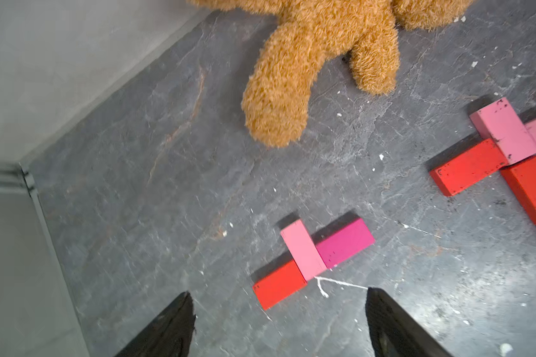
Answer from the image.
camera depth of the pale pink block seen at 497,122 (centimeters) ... 21
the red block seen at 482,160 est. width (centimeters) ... 3
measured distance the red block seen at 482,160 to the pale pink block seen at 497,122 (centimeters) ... 4
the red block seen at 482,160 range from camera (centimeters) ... 21
